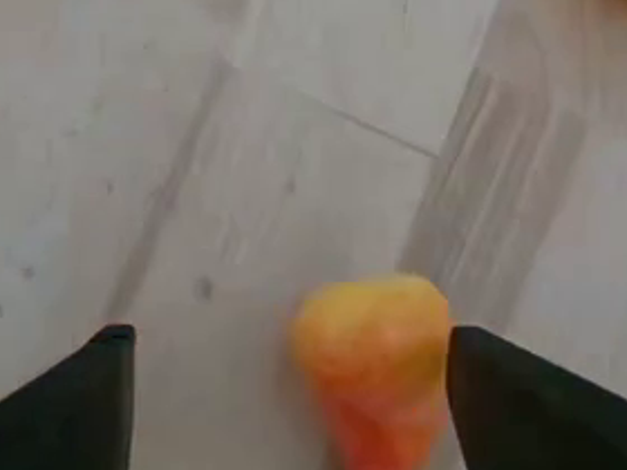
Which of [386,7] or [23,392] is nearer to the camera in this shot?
[23,392]

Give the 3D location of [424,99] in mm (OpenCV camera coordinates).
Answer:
(22, -28, 151)

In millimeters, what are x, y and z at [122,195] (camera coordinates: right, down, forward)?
(-37, -7, 134)

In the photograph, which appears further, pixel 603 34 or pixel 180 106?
pixel 603 34

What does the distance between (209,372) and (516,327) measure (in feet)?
0.20

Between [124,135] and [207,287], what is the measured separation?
1.31 inches

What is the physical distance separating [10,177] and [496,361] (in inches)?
3.58

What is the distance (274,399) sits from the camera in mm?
136

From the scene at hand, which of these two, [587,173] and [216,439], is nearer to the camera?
[216,439]

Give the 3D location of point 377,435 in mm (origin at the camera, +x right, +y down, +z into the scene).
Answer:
(10, 33, 123)

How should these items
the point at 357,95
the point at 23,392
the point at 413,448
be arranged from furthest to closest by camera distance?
the point at 357,95
the point at 413,448
the point at 23,392

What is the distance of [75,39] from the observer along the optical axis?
0.14m

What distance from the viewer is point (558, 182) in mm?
156

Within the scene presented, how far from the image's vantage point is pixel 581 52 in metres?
0.16

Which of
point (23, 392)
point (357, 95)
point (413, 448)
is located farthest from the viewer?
point (357, 95)

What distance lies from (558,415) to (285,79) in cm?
8.8

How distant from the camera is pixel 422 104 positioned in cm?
15.1

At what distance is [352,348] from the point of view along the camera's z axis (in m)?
0.12

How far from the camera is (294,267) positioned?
140mm

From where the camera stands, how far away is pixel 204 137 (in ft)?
0.46

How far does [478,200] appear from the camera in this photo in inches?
5.94

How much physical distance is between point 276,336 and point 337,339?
0.02 metres

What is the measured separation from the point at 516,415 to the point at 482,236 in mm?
66
